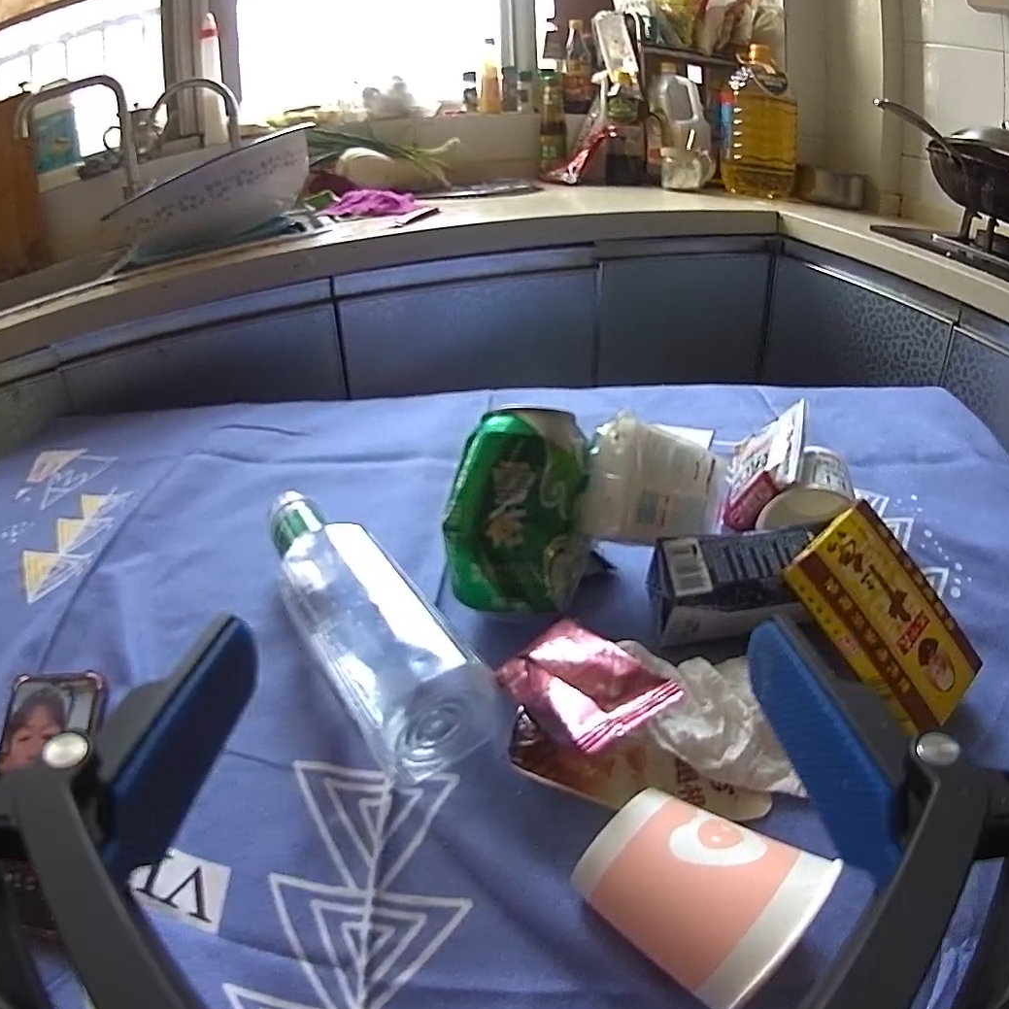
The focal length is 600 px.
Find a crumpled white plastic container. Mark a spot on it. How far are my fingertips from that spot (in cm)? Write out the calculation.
Where the fingertips would meet: pixel (500, 620), depth ≈ 13.1 cm
Crumpled white plastic container: pixel (647, 479), depth ≈ 29.8 cm
Forward = object depth − fingertip depth = 29.8 − 13.1 = 16.7 cm
Right of the fingertips ≈ 7.4 cm
Down from the fingertips ≈ -2.7 cm
Straight-line distance = √(forward² + right² + down²) = √(16.7² + 7.4² + (-2.7)²) = 18.5 cm
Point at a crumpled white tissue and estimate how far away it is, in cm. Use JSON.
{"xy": [716, 712], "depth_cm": 23.7}
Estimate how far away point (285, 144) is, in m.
0.70
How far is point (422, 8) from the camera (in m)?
1.07
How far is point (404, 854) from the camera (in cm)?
21.6
